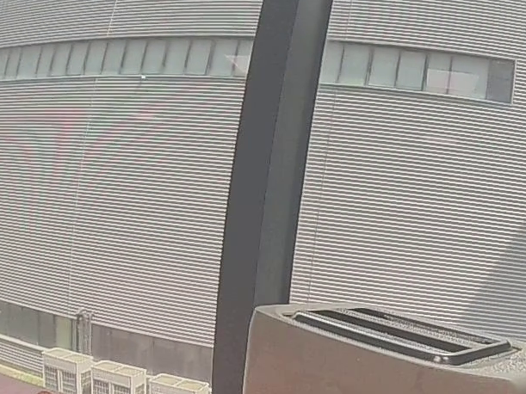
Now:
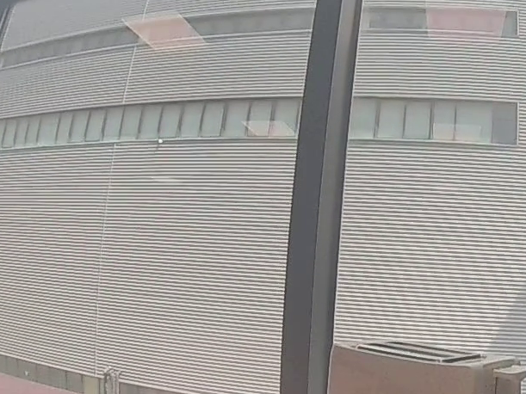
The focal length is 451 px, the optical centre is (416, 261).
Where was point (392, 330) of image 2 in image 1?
[365, 290]
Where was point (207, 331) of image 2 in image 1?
[134, 278]
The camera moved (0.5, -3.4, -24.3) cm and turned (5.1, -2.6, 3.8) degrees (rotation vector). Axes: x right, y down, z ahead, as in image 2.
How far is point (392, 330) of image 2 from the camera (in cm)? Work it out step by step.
Same point in image 1: (365, 290)
Lens distortion: small
Without the rotation = (365, 290) rotated by (-5.1, 2.6, -3.8) degrees = (389, 333)
Disparity in x = 389 - 392 = -3 px, too small to triangulate
Depth ≈ 100.6 cm
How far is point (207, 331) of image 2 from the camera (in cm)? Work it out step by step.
Same point in image 1: (134, 278)
Lens distortion: too large to triangulate
Depth ≈ 108.6 cm
